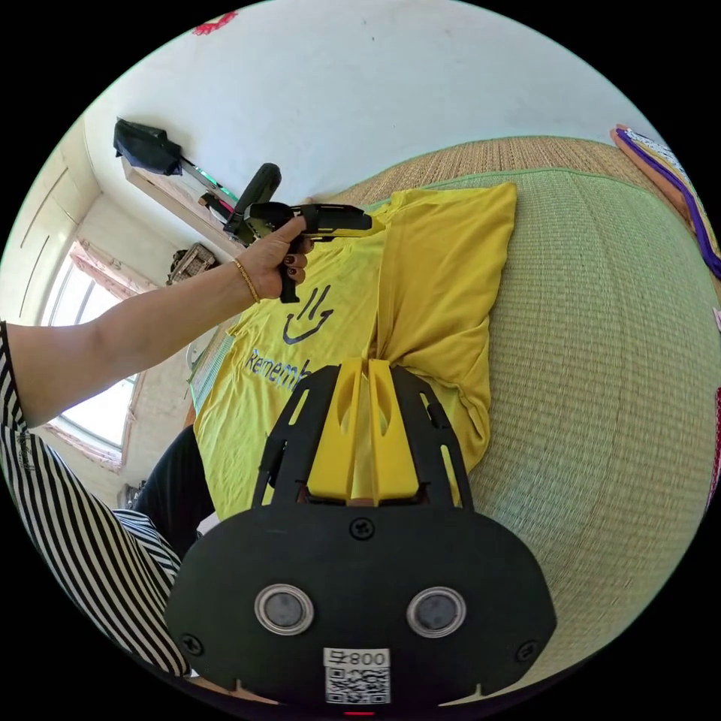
**Question:** Which sits closer to the camera, the surface at (176, 401) or the surface at (324, 318), in this frame? Answer in a sentence.
**Answer:** The surface at (324, 318) is in front.

**Question:** Which sits closer to the camera, the surface at (263, 422) or the surface at (375, 176), in this frame? Answer in a sentence.
**Answer:** The surface at (263, 422) is in front.

**Question:** Which sits closer to the camera, the surface at (278, 337) or the surface at (393, 461), in this frame? Answer in a sentence.
**Answer:** The surface at (393, 461) is in front.

**Question:** From the camera, how far is the surface at (328, 514)? Tell me briefly.
**Answer:** Somewhere near 5 centimetres.

**Question:** I'm wondering how far the surface at (393, 461) is from the surface at (278, 337). Answer in a sentence.
**Answer:** My estimate is 42 centimetres.

**Question:** How far apart are the surface at (176, 401) and the surface at (328, 514) in real space, point to point? Tell me briefly.
**Answer:** Best guess: 390 centimetres.

**Question:** Can you estimate how far the surface at (263, 422) is from the surface at (375, 176)? Tell me briefly.
**Answer:** 86 centimetres or so.

